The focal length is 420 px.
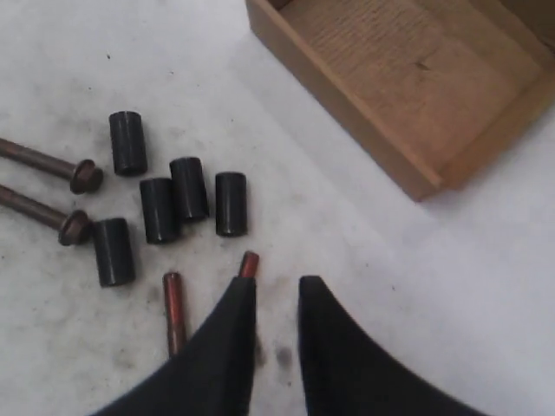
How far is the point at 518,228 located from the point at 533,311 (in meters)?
0.044

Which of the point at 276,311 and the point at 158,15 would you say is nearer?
the point at 276,311

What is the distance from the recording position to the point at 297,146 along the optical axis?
23.9cm

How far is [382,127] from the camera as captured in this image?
207 millimetres

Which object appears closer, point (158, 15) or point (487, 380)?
point (487, 380)

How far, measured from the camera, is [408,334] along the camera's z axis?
0.223 m

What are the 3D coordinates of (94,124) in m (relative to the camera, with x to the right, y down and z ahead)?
(-0.101, -0.035, 0.235)

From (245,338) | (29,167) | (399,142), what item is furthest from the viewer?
(29,167)

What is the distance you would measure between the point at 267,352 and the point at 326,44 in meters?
0.174

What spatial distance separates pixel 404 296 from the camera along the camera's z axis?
0.742 ft

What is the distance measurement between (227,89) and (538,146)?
180 mm

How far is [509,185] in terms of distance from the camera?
24.0 centimetres

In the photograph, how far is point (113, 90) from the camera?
23.9 cm

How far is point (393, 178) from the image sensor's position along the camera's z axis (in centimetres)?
23.5

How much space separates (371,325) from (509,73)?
16.7 centimetres

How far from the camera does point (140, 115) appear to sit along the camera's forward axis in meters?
0.226

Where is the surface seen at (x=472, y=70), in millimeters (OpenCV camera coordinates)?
(114, -69, 252)

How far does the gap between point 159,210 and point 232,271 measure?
4.9 centimetres

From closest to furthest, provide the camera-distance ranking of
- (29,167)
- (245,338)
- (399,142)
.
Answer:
(245,338) < (399,142) < (29,167)

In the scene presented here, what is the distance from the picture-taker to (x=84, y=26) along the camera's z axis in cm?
24.6

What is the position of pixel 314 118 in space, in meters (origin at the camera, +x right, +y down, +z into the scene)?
(0.021, -0.039, 0.242)
